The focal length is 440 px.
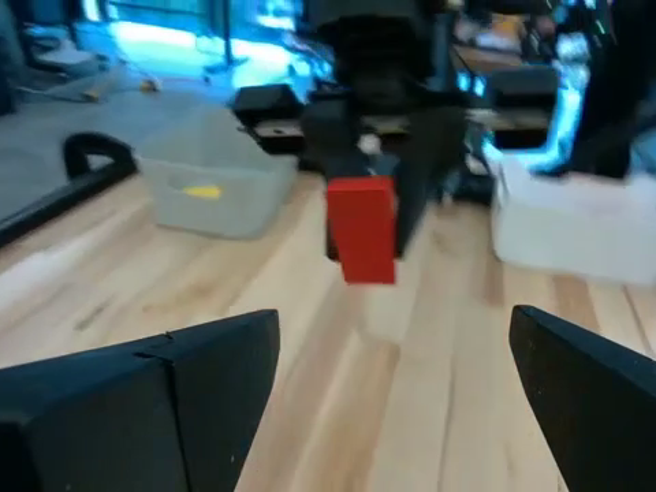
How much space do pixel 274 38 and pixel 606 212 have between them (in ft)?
14.904

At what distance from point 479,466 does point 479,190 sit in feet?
1.319

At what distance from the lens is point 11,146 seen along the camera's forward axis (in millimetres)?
2739

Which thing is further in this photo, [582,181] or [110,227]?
[582,181]

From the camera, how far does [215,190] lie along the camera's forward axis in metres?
0.469

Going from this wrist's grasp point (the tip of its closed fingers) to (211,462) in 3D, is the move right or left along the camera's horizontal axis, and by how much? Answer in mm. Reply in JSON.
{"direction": "left", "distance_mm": 35}

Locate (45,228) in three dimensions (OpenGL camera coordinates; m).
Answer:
(-0.305, 0.018, -0.496)

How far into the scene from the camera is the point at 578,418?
0.247 ft

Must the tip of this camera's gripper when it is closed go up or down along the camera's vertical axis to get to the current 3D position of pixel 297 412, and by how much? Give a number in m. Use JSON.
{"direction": "down", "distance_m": 0.100}

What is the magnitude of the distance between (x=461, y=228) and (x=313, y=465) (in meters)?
0.360

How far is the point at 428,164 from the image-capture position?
9.11 inches

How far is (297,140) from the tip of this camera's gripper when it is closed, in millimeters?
199

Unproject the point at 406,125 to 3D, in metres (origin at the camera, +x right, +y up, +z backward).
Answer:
(0.045, 0.069, -0.252)

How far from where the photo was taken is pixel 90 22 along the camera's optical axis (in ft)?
14.952

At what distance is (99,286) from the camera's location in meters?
0.423

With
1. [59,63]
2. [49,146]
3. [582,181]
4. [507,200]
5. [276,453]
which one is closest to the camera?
[276,453]

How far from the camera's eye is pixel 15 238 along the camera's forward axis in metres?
0.476

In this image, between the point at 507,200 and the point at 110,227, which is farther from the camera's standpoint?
the point at 110,227

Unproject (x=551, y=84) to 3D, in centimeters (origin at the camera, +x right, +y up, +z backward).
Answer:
(11.1, 8.0, -21.2)

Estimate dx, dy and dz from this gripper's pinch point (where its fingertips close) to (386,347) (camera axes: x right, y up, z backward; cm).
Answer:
(3.3, -6.7, -26.8)

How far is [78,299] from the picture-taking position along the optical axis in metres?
0.406

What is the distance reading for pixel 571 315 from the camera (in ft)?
1.395

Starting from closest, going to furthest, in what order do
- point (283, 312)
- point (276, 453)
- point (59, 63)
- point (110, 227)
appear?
point (276, 453) → point (283, 312) → point (110, 227) → point (59, 63)

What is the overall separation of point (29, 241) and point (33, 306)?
11.2cm

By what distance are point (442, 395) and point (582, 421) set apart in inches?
11.01
